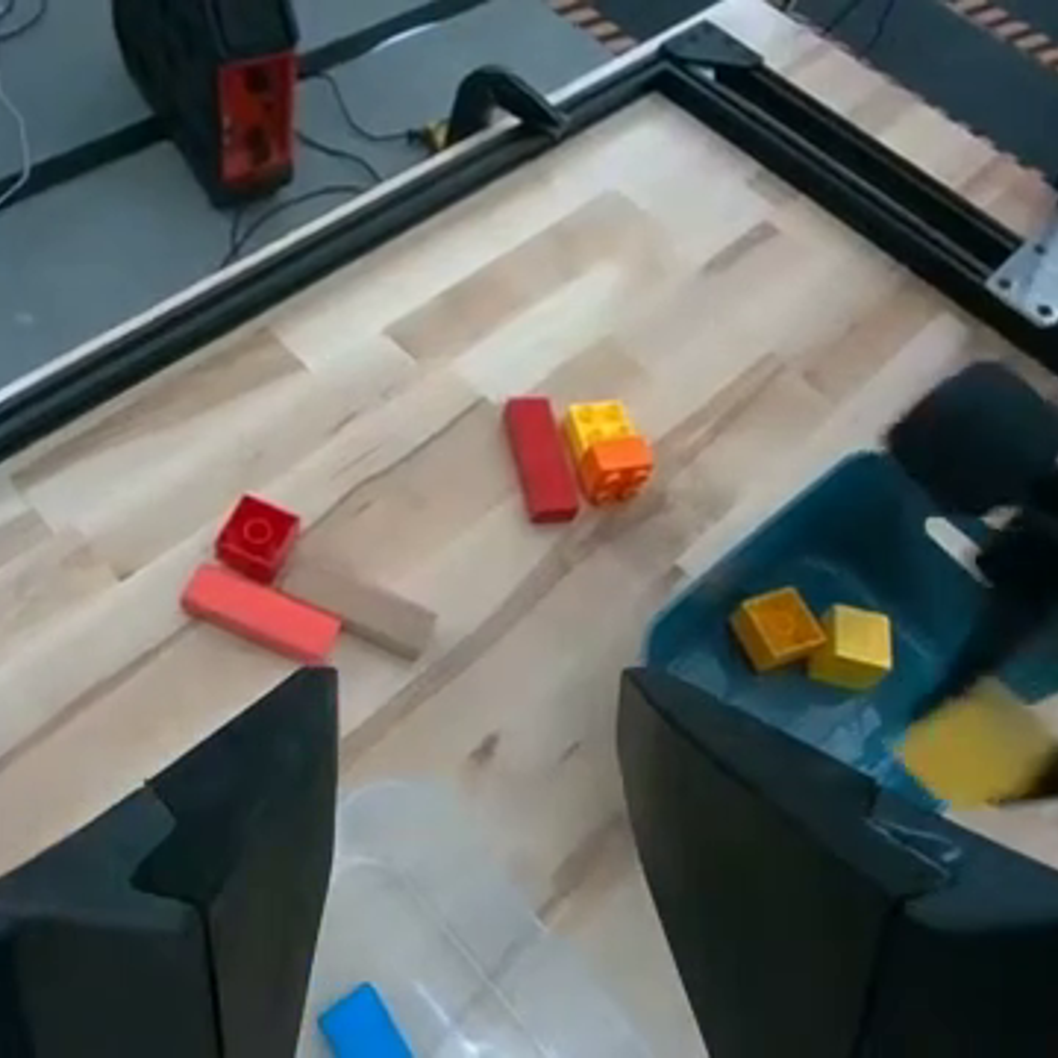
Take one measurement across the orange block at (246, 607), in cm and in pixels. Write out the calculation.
Physical span ≈ 7.6 cm
Edge pixels: (190, 584), (333, 645)
Apparent span = √((333 - 190)² + (645 - 584)²) = 155 px
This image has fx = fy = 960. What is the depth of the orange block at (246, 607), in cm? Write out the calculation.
Distance = focal length × physical span / apparent span = 960 × 7.6 / 155 = 47.1 cm
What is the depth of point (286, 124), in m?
1.699
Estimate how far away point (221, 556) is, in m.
0.475
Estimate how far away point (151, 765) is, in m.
0.432
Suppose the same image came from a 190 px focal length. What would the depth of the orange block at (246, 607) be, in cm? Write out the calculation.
Distance = focal length × physical span / apparent span = 190 × 7.6 / 155 = 9.3 cm
